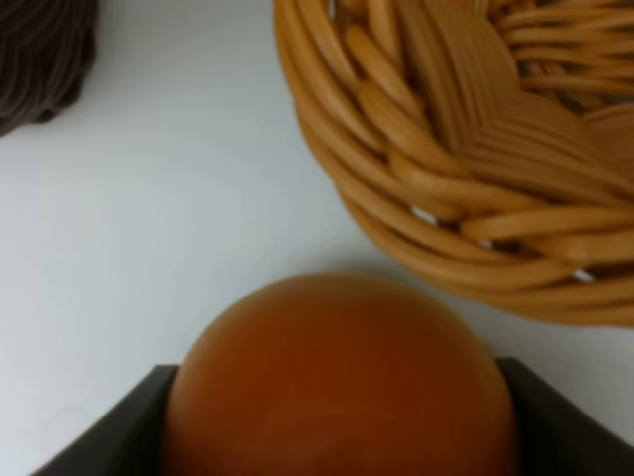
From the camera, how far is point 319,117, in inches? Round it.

3 inches

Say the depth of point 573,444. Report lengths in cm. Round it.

10 centimetres

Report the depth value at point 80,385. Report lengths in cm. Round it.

15 centimetres

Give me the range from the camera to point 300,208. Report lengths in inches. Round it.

6 inches

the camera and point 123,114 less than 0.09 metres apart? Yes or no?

no

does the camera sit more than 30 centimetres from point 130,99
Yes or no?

no

